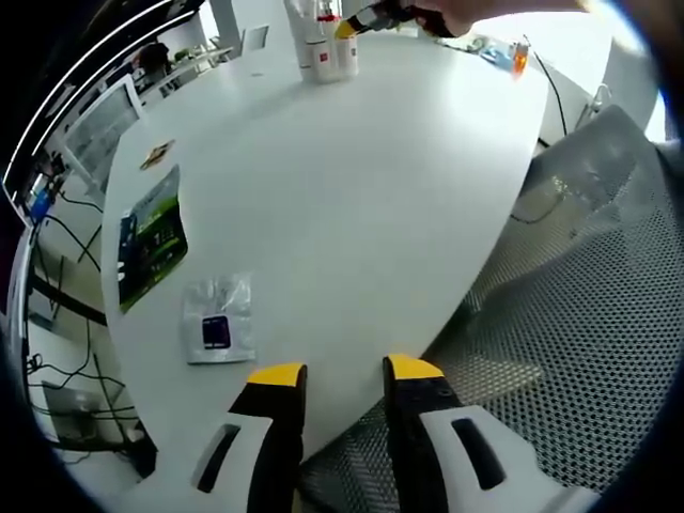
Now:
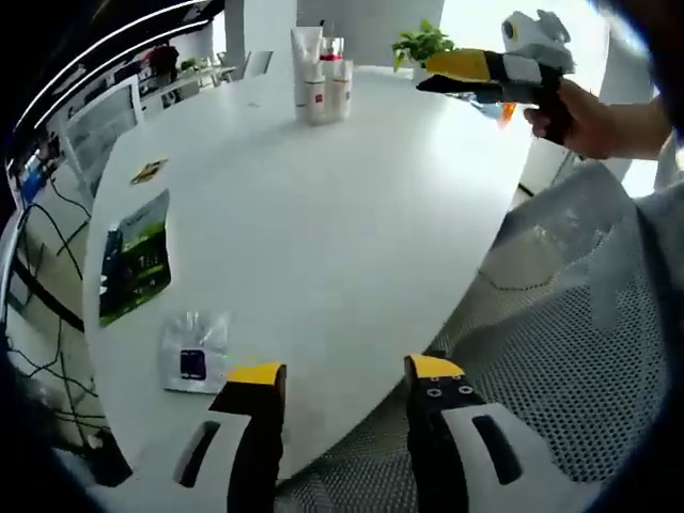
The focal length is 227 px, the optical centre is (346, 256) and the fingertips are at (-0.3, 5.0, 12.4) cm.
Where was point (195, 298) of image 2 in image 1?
[213, 263]
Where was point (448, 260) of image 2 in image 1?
[470, 219]
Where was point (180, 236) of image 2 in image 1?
[193, 208]
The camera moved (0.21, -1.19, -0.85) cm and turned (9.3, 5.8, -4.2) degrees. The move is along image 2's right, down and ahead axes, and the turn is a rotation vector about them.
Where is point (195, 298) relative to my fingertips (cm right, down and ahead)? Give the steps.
Match in image 1: (213, 263)
Lens distortion: too large to triangulate
Depth by eye ~ 15.3 cm
Right of the camera ~ -12.4 cm
Down from the camera ~ 3.4 cm
From the fingertips = (right, down, depth) - fingertips = (-12.4, 3.4, 15.3) - (-0.3, 5.0, 12.4) = (-12.1, -1.6, 2.9) cm
Would the fingertips close on that exact spot? no
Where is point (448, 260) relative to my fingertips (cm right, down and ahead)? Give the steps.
Match in image 1: (470, 219)
Lens distortion: too large to triangulate
Depth by eye ~ 19.7 cm
Right of the camera ~ 9.5 cm
Down from the camera ~ 0.3 cm
From the fingertips = (right, down, depth) - fingertips = (9.5, 0.3, 19.7) - (-0.3, 5.0, 12.4) = (9.8, -4.7, 7.3) cm
Would the fingertips close on that exact spot? no
